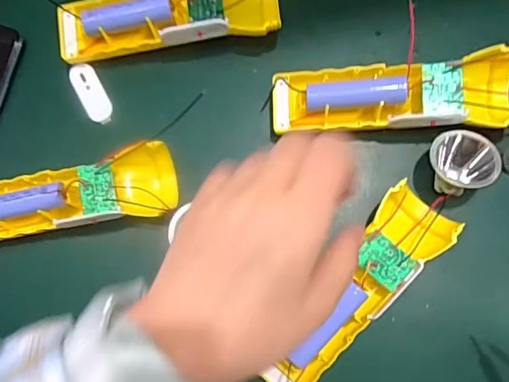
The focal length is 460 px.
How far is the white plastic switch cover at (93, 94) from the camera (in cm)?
35.6
